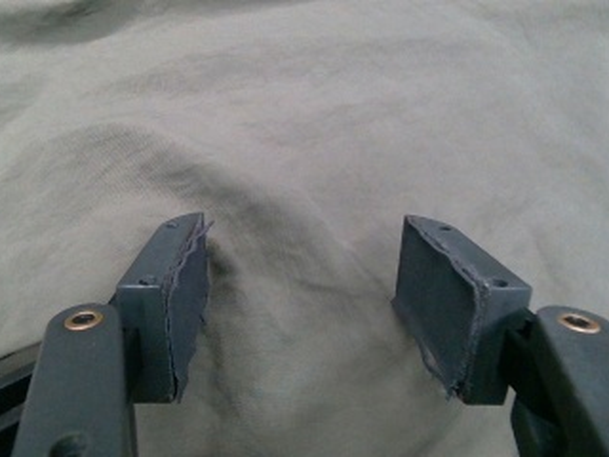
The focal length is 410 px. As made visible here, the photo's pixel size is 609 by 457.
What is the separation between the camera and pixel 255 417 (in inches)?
4.18

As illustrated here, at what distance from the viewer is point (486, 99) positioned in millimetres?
174

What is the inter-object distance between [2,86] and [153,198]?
0.07 metres

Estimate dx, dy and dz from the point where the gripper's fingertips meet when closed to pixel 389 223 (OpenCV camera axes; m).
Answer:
(0.028, -0.009, 0.027)

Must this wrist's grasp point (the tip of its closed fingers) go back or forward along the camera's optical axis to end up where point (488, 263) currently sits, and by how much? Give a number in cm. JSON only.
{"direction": "back", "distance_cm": 3.1}

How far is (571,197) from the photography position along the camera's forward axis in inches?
6.56

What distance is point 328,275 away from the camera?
0.400ft

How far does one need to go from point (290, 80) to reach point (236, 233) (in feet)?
0.22

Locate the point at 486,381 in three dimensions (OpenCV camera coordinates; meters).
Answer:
(0.033, 0.028, 0.078)

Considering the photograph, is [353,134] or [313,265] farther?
[353,134]

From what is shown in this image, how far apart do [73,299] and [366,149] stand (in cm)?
10.7

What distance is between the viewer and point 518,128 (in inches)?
6.81

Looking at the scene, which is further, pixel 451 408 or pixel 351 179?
pixel 351 179

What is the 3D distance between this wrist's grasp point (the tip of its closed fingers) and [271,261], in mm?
13

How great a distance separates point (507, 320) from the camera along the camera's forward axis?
0.08 meters

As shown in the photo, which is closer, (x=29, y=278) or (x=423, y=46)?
(x=29, y=278)

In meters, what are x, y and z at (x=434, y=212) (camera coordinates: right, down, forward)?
(0.045, -0.006, 0.148)

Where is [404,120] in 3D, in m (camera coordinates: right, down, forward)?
(0.038, -0.041, 0.162)

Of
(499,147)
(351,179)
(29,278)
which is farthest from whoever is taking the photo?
(499,147)

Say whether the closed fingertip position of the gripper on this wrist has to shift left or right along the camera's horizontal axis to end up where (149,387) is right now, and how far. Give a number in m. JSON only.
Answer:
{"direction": "left", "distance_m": 0.028}

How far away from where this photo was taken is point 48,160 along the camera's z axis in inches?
4.94

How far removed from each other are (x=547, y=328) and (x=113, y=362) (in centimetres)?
6.7

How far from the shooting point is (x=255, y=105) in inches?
5.99

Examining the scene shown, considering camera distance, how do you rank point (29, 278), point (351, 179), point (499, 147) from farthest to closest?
point (499, 147) → point (351, 179) → point (29, 278)

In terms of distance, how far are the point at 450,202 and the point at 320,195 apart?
0.05 metres

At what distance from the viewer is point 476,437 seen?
4.60 inches

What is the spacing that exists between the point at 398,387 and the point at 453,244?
0.151 feet
